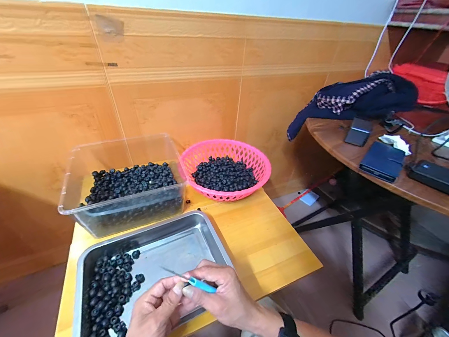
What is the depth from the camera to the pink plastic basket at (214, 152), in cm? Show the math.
Opposite edges: (181, 167), (271, 167)
Actual span parallel to the image plane ≈ 31.2 cm
Apparent span = 271 - 181 = 90 px
Focal length ≈ 200 px
Depth = focal length · actual span / apparent span = 200 · 31.2 / 90 = 69.3 cm
